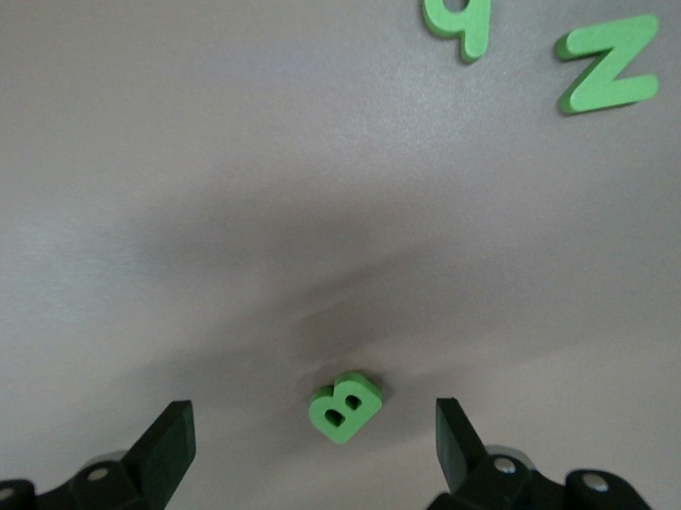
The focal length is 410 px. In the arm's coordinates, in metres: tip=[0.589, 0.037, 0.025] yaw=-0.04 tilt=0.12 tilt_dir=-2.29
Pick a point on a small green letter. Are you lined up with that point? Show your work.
Small green letter: pixel (342, 408)
Going straight down, the gripper lands at: (323, 370)
Offset right in the picture: about 0.009 m
Offset up in the picture: about -0.017 m
Picture right, in the arm's axes = (cos(yaw), sin(yaw)) = (cos(-0.04), sin(-0.04)) = (0.999, -0.040)
Picture up, in the arm's axes = (-sin(yaw), cos(yaw)) = (0.040, 0.999)
Move = offset right * picture right + offset up * picture up = 0.009 * (0.999, -0.040) + (-0.017) * (0.040, 0.999) = (0.008, -0.017) m
New position = tip + move = (0.589, 0.037) + (0.008, -0.017) = (0.597, 0.020) m
Distance to move = sqrt(0.008^2 + (-0.017)^2) = 0.019 m
Lined up (within 0.02 m)? 0.019 < 0.02, so yes
